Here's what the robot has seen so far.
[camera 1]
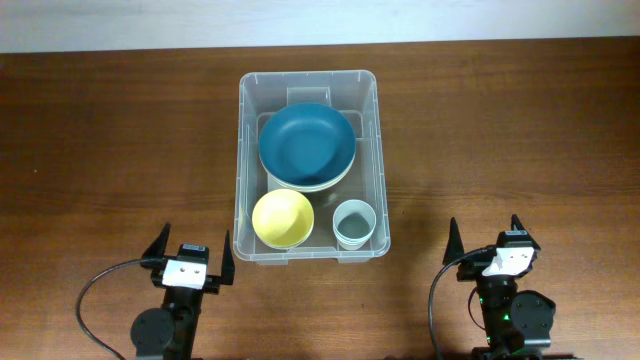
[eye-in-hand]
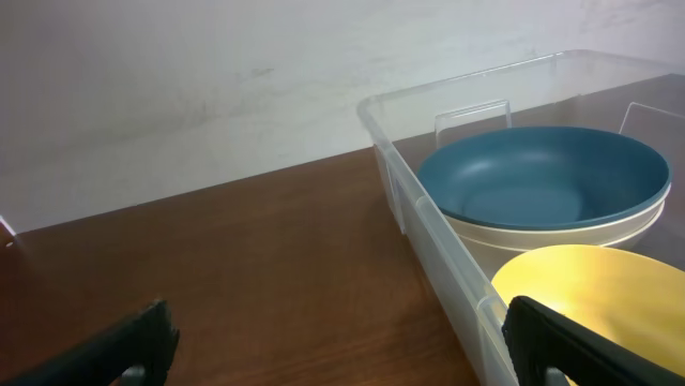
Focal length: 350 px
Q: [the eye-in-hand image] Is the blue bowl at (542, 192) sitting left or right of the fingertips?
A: Right
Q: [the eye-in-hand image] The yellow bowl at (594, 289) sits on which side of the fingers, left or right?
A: Right
